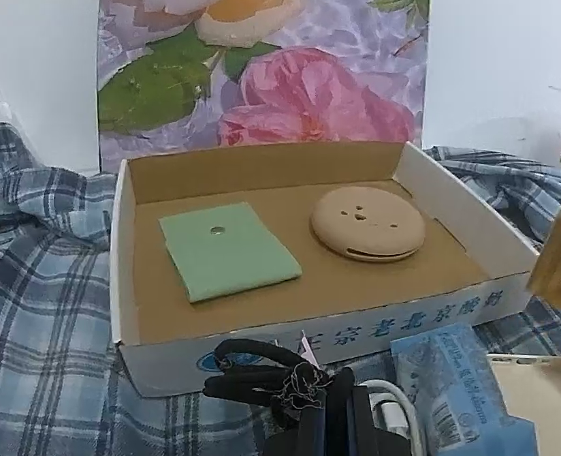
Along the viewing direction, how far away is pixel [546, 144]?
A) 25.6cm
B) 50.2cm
B
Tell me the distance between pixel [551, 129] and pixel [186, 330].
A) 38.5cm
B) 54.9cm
B
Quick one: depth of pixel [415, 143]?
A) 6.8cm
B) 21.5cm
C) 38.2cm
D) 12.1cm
C
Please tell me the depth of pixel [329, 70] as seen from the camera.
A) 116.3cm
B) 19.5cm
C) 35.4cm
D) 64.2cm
C
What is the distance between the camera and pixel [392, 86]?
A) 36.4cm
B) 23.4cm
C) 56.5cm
A
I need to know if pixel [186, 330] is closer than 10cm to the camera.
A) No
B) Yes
A
